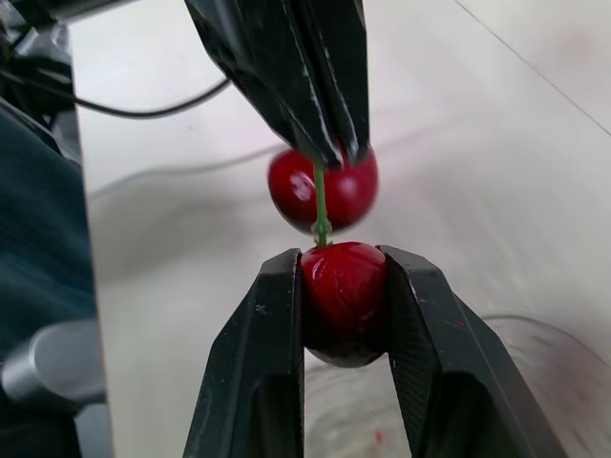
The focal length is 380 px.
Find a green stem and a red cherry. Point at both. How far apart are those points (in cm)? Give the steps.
Green stem: pixel (321, 228), depth ≈ 9.1 cm
Red cherry: pixel (345, 274), depth ≈ 8.1 cm
Gap in the image plane ≈ 1.1 cm
Depth gap = 9.1 - 8.1 = 1.0 cm
Total distance = √(gap in the image plane² + depth gap²) = √(1.1² + 1.0²) = 1.5 cm
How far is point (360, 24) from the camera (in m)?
0.071
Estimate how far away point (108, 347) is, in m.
0.247
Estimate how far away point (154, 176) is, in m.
0.313
